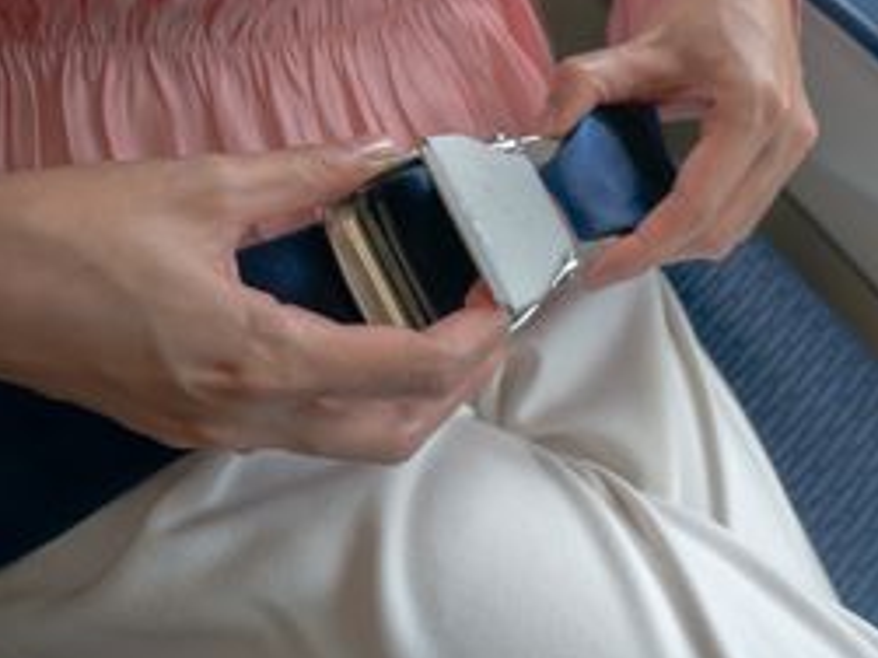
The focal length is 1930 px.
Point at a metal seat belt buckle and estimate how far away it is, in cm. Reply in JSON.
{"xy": [480, 225], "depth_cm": 52.7}
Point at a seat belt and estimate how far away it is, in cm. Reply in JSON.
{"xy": [89, 456], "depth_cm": 55.5}
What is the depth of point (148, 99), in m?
0.58
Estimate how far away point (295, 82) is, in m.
0.61
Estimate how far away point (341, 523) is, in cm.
56.3
